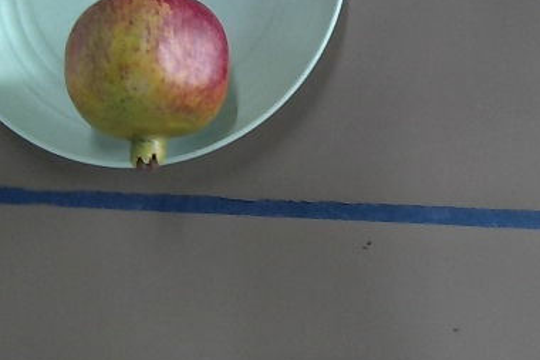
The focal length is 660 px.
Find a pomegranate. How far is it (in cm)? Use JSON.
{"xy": [148, 49], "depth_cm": 29.2}
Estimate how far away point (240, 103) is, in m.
0.347
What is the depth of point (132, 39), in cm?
29.2
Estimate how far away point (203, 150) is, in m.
0.336
